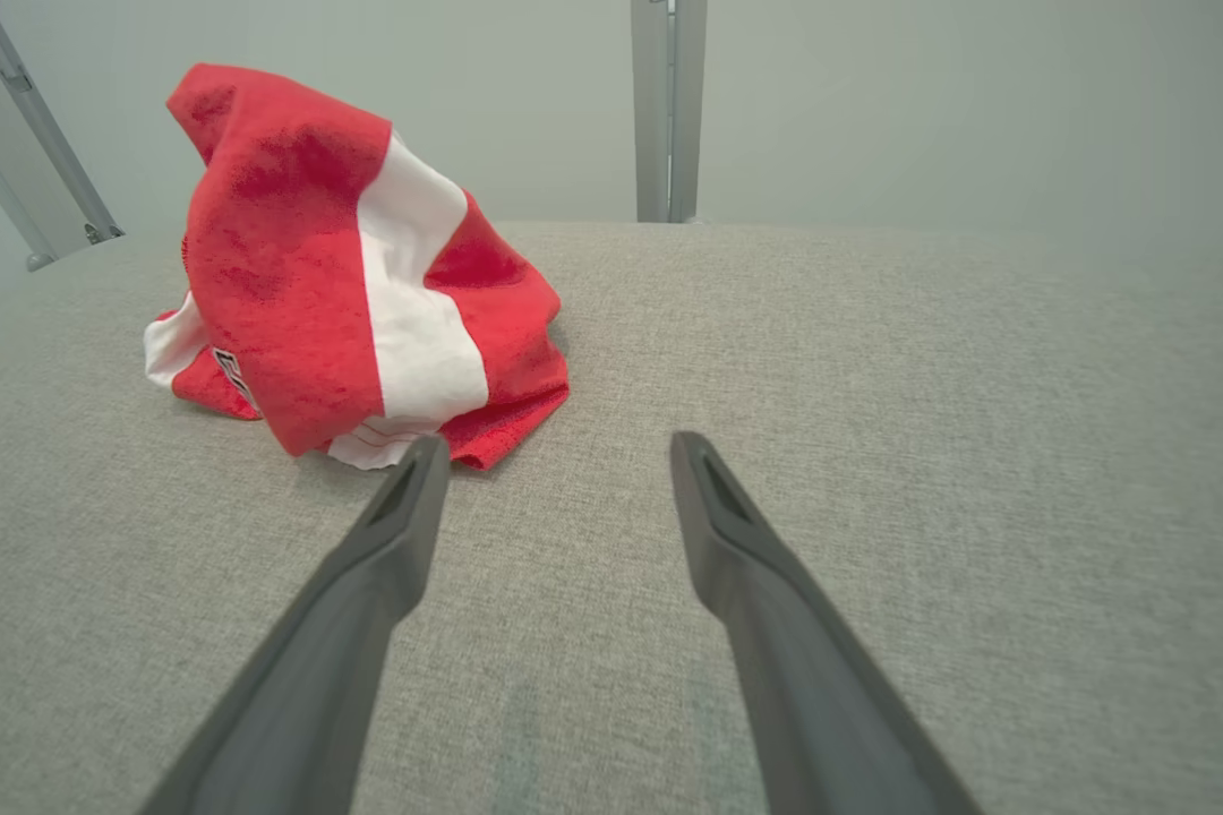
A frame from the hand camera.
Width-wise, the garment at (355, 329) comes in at 14 cm.
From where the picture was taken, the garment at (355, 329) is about 19 cm away.
